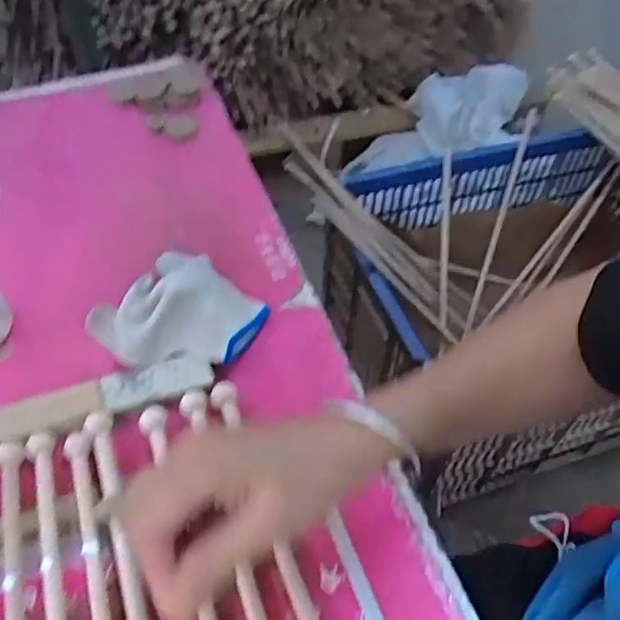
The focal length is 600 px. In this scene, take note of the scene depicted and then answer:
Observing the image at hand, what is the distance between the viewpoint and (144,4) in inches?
49.66

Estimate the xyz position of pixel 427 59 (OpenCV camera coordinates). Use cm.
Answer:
(32.9, -70.0, 167.4)

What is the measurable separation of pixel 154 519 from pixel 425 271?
865mm

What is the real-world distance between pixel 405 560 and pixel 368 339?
703mm

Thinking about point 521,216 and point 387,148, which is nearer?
point 521,216

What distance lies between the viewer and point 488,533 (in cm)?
109.5

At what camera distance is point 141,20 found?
1.276 meters

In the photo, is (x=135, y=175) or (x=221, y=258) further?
(x=135, y=175)

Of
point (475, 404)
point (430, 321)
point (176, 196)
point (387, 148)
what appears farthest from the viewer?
point (387, 148)

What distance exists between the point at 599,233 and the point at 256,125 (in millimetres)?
827

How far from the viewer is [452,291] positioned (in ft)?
3.701

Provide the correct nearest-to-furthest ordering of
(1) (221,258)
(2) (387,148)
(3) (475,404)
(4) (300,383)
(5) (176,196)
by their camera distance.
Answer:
1. (3) (475,404)
2. (4) (300,383)
3. (1) (221,258)
4. (5) (176,196)
5. (2) (387,148)

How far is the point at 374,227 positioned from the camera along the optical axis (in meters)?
1.006

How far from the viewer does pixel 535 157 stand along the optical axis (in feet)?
3.613

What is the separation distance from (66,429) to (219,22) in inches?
47.24

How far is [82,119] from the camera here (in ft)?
2.178

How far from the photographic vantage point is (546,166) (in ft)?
3.714

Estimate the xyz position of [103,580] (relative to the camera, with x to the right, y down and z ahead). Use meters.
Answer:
(-0.127, 0.167, 0.369)

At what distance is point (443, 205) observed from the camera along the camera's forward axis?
112.9cm

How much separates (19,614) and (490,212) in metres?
1.051

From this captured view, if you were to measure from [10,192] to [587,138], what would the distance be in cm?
96.3

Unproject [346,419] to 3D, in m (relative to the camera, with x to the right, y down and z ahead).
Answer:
(0.020, 0.060, 0.326)

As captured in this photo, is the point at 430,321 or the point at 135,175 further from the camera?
the point at 430,321
